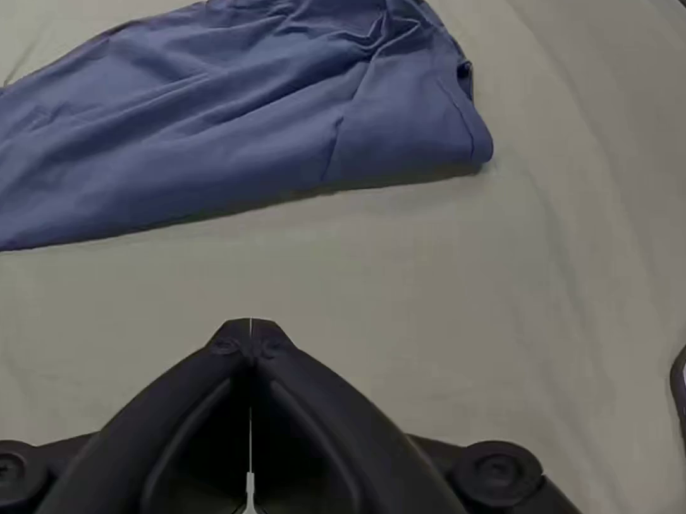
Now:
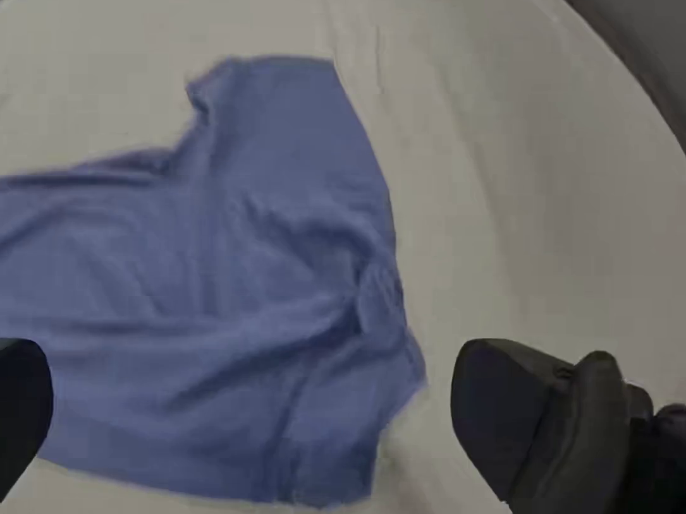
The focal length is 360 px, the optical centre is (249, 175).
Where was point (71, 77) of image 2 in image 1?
[95, 20]
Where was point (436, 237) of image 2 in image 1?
[527, 129]
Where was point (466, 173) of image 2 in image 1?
[543, 69]
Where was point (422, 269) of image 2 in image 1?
[519, 163]
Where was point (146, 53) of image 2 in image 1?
out of view
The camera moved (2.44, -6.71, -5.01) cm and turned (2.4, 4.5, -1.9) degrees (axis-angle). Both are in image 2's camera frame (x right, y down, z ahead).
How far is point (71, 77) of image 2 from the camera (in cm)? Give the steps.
Match in image 1: (95, 20)
Lens distortion: too large to triangulate
Depth by eye ≈ 53.7 cm
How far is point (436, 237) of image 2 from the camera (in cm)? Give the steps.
Match in image 1: (527, 129)
Lens distortion: too large to triangulate
Depth by eye ≈ 26.6 cm
